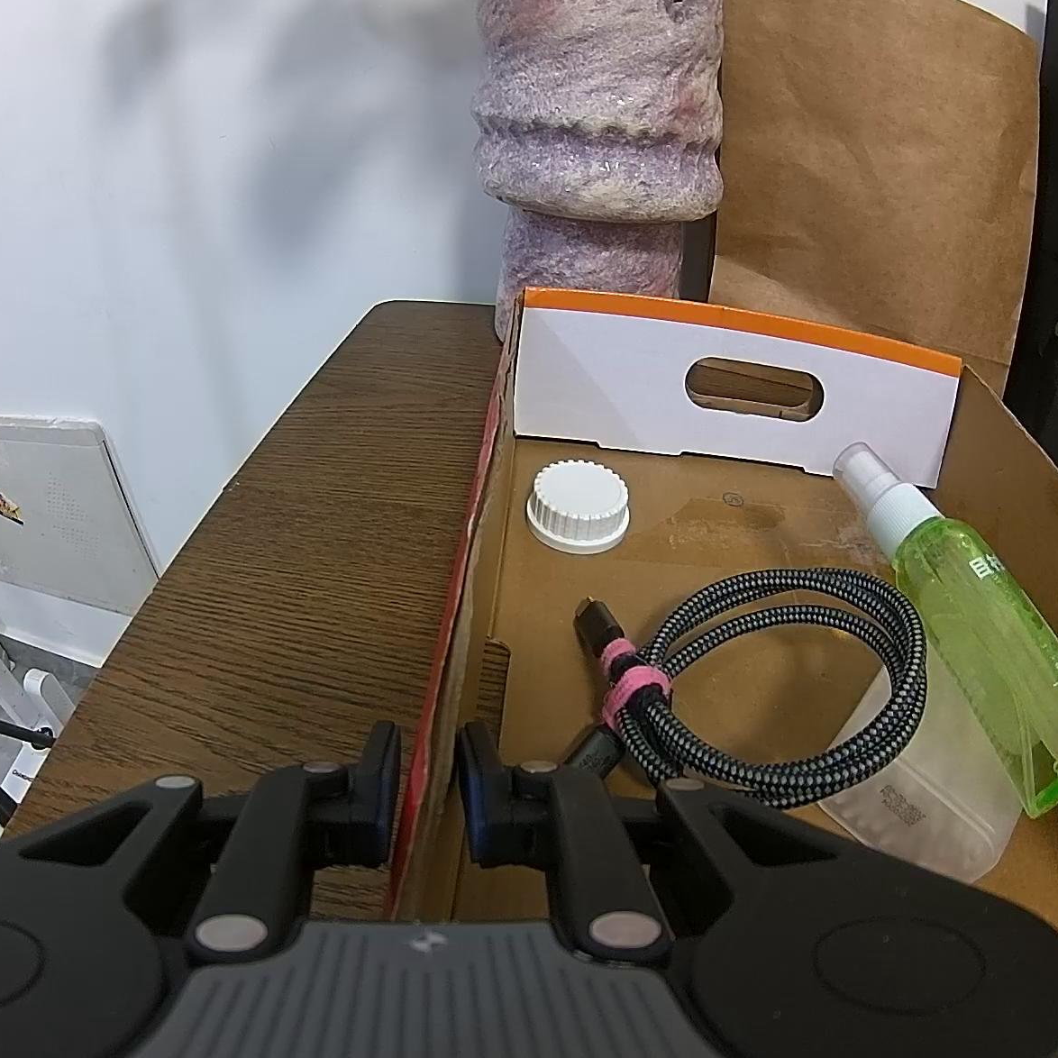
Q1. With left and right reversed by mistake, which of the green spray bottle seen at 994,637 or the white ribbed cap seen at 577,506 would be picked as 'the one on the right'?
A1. the white ribbed cap

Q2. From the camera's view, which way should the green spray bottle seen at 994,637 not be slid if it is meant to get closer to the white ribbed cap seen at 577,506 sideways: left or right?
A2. right

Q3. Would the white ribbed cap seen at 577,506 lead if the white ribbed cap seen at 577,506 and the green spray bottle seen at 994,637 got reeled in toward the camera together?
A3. no

